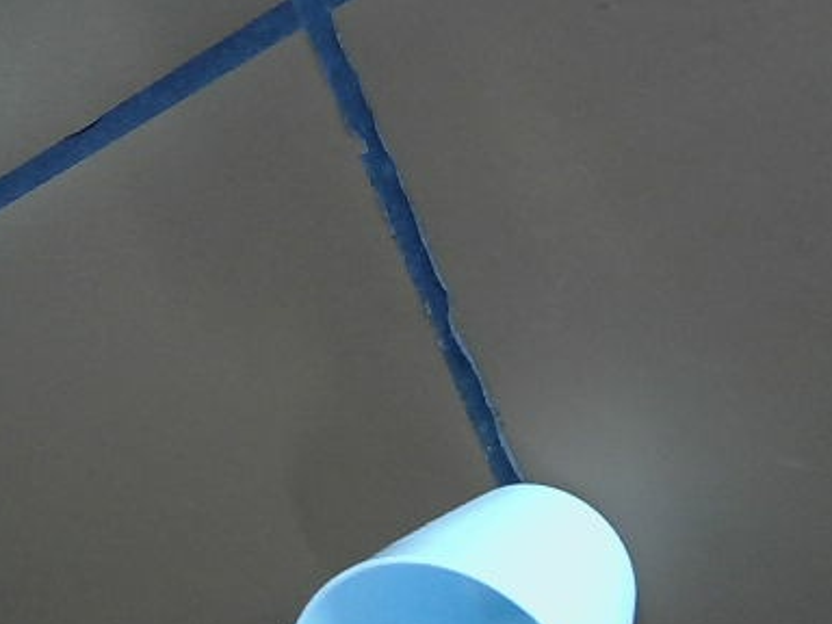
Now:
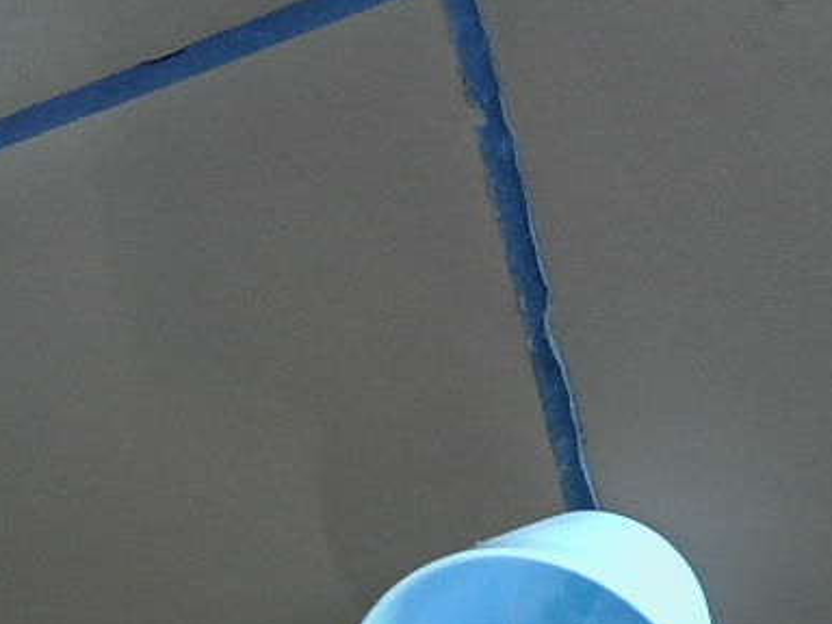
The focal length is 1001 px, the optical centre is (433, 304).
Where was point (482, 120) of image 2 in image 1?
[364, 148]
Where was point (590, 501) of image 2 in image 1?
[515, 475]
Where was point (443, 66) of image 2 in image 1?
[322, 103]
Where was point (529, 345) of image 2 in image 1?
[440, 345]
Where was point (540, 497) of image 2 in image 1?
[473, 476]
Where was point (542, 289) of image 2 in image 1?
[442, 293]
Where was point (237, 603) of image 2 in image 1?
[238, 599]
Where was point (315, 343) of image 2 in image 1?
[260, 367]
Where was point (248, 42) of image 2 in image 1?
[152, 105]
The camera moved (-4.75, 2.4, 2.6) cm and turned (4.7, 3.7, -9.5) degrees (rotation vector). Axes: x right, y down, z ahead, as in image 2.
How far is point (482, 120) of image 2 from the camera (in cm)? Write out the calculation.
Same point in image 1: (364, 148)
Lens distortion: small
Corrected for the turn = (364, 148) rotated by (-4.7, -3.7, 9.5) degrees = (320, 216)
Parallax in x = 320 - 482 = -162 px
Pixels from centre = 320 - 433 = -113 px
Depth = (focal length × move right - pixels from centre × move ahead) / parallax = (1001 × (-4.75) - (-113) × 2.6) / (-162) = (-4754.75 - (-293.8)) / (-162) = -4460.95 / (-162) = 27.5 cm
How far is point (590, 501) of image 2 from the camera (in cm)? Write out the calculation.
Same point in image 1: (515, 475)
Lens distortion: small
Corrected for the turn = (515, 475) rotated by (-4.7, -3.7, 9.5) degrees = (415, 566)
Parallax in x = 415 - 590 = -175 px
Pixels from centre = 415 - 433 = -18 px
Depth = (focal length × move right - pixels from centre × move ahead) / parallax = (1001 × (-4.75) - (-18) × 2.6) / (-175) = (-4754.75 - (-46.8)) / (-175) = -4707.95 / (-175) = 26.9 cm
